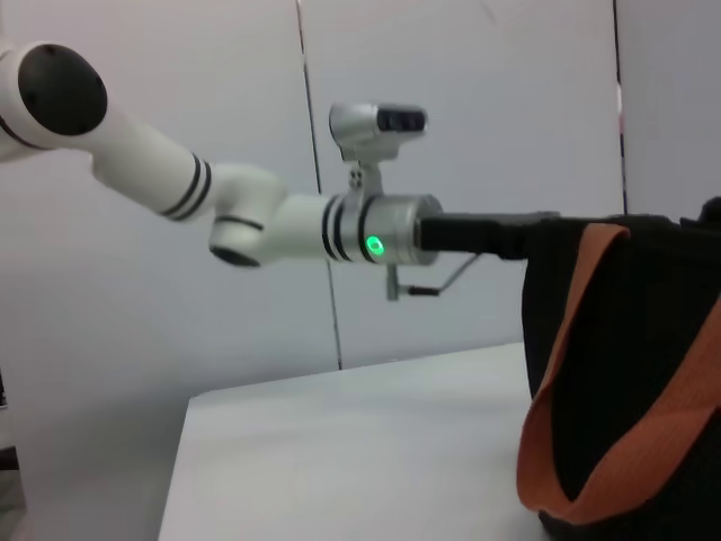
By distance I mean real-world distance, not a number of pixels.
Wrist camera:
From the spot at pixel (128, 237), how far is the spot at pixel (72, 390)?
7.7 inches.

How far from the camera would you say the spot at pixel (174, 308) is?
32.3 inches.

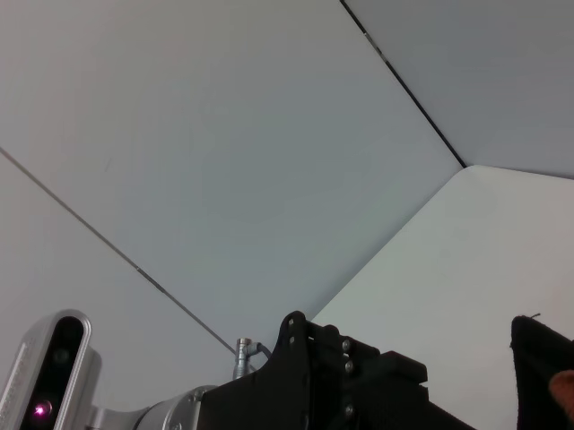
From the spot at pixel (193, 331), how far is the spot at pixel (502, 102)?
17.4 inches.

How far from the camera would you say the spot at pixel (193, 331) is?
26.7 inches.

